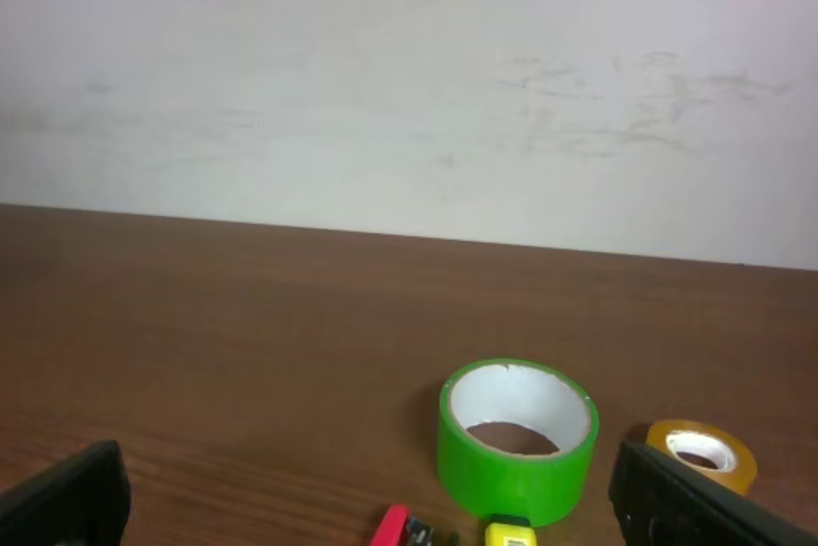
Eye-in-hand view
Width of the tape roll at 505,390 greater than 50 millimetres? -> yes
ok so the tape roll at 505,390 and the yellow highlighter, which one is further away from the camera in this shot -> the tape roll
